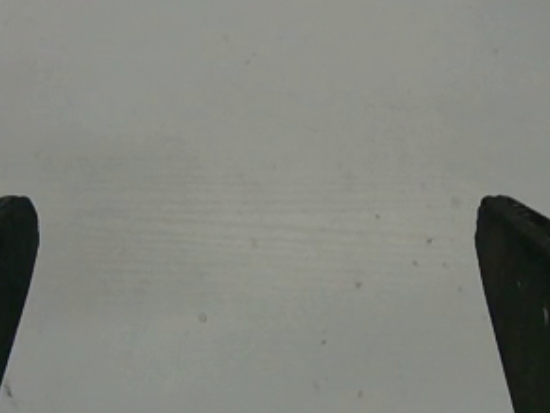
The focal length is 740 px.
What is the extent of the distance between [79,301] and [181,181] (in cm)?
7.9

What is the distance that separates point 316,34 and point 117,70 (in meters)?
0.12

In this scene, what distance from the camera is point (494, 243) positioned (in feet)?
0.45

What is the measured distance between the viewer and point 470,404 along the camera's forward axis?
404mm

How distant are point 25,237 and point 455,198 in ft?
1.04

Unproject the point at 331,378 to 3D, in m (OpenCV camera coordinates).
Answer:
(0.029, 0.088, 0.389)

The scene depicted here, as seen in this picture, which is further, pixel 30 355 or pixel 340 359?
pixel 340 359

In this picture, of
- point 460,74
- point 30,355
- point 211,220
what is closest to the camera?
point 30,355

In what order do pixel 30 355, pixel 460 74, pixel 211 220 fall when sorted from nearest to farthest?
pixel 30 355 < pixel 211 220 < pixel 460 74

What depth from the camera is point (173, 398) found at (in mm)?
369

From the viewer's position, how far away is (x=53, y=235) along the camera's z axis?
0.37m

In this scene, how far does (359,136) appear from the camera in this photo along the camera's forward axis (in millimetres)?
418

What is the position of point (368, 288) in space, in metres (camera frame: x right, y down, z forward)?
(0.051, 0.043, 0.403)

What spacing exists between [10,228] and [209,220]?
0.25 m

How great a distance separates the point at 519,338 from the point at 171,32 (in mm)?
318

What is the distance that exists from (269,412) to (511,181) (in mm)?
194

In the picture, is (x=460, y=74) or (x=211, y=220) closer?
(x=211, y=220)

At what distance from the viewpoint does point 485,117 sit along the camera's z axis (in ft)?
1.44

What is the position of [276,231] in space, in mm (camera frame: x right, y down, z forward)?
(1, 13, 397)

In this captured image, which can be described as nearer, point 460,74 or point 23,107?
point 23,107

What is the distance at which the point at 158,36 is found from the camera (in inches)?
15.80

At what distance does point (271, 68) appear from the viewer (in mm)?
413

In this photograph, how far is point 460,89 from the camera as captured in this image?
1.441ft
